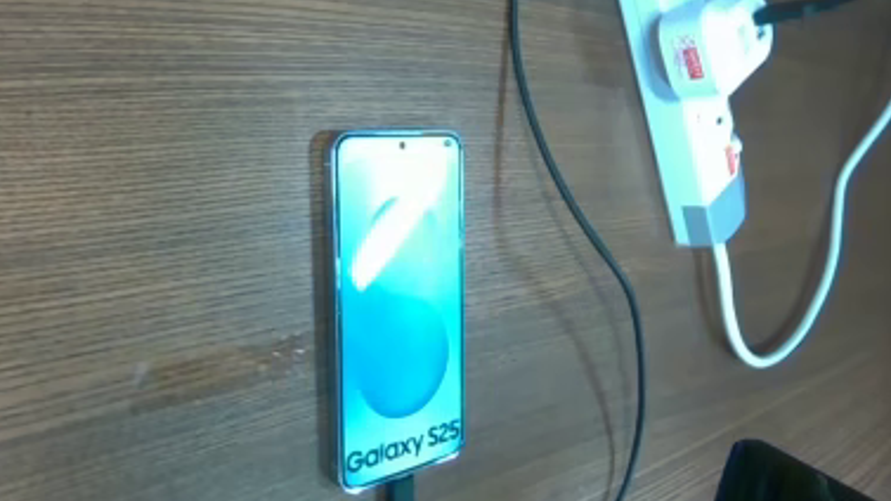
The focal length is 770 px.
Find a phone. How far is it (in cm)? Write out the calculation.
Position in the image: (398, 166)
Endpoints: (395, 130), (398, 475)
Span in the image = √((398 − 395)² + (475 − 130)²) = 345 px
True span ≈ 14.7 cm
Depth = focal length × true span / span in the image = 770 × 14.7 / 345 = 32.8 cm
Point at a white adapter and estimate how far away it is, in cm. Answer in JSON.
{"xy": [703, 46], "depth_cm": 38.6}
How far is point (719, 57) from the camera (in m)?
0.388
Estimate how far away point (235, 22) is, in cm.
27.9
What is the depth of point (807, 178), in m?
0.591
